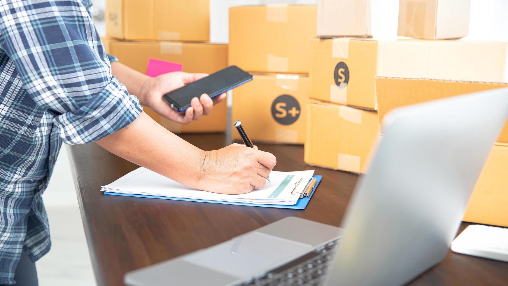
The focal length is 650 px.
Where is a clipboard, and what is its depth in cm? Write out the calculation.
Location: (297, 205)
Opposite edges: (104, 193), (314, 191)
Apparent span = √((314 - 104)² + (193 - 191)²) = 210 px
Actual span ≈ 29.2 cm
Depth = focal length · actual span / apparent span = 650 · 29.2 / 210 = 90.4 cm
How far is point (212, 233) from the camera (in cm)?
78.7
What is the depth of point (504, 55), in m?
0.89
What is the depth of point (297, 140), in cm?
121.5
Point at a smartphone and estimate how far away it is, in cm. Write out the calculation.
Location: (207, 87)
Opposite edges: (165, 102), (248, 72)
Apparent span = √((248 - 165)² + (102 - 72)²) = 88 px
Actual span ≈ 15.2 cm
Depth = focal length · actual span / apparent span = 650 · 15.2 / 88 = 112.3 cm
